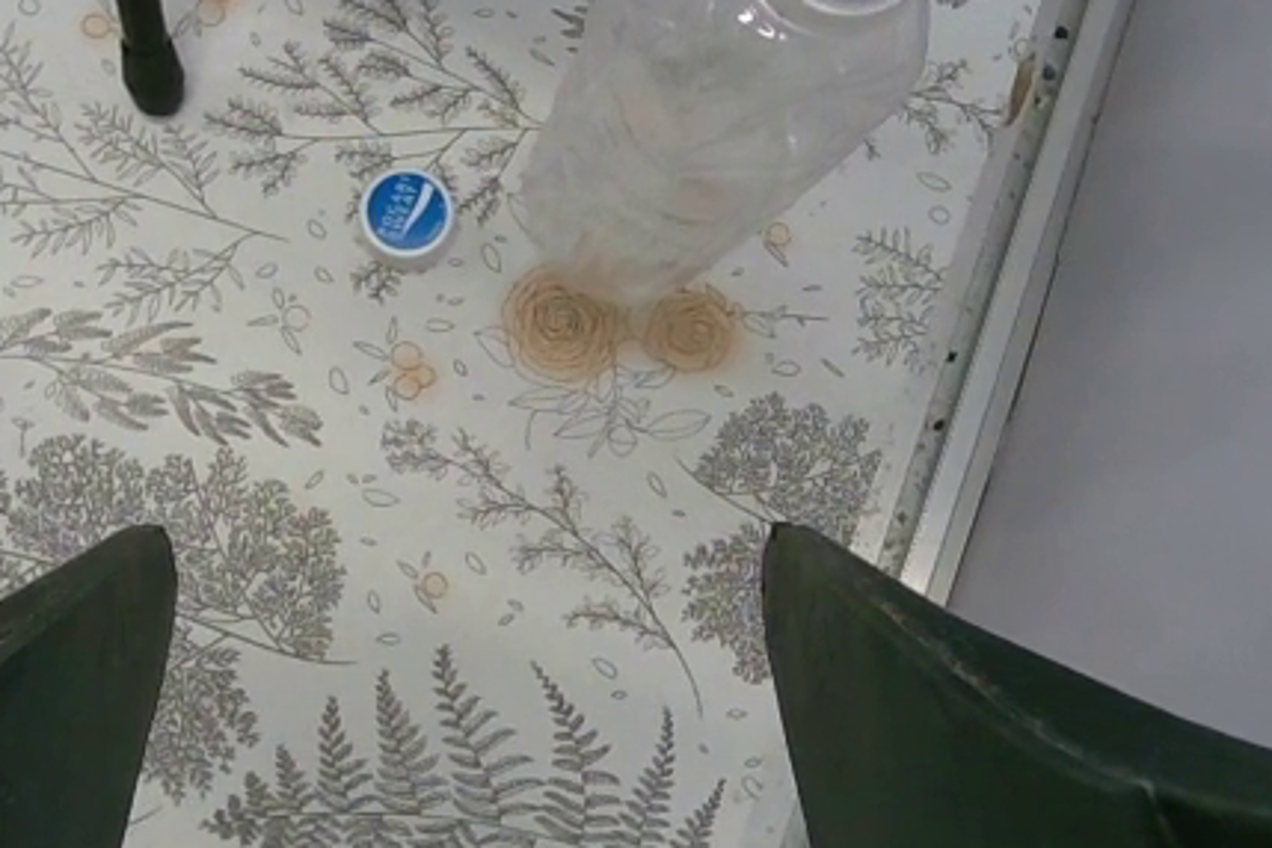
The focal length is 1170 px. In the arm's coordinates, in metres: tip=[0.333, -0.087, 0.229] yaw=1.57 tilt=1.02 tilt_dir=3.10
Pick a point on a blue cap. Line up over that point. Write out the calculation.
Blue cap: pixel (407, 212)
Where the gripper would land: (429, 561)
Offset right in the image ~ -0.007 m
Offset up in the image ~ 0.106 m
Image right, in the arm's axes = (cos(yaw), sin(yaw)) = (cos(1.57), sin(1.57)) = (0.001, 1.000)
Image up, in the arm's axes = (-sin(yaw), cos(yaw)) = (-1.000, 0.001)
Move = offset right * image right + offset up * image up = -0.007 * (0.001, 1.000) + 0.106 * (-1.000, 0.001) = (-0.106, -0.007) m
Goal = tip + move = (0.333, -0.087) + (-0.106, -0.007) = (0.227, -0.094) m
Distance to move = sqrt((-0.106)**2 + (-0.007)**2) = 0.106 m
Lined up before moving (within 0.02 m)? 0.106 >= 0.02, so no
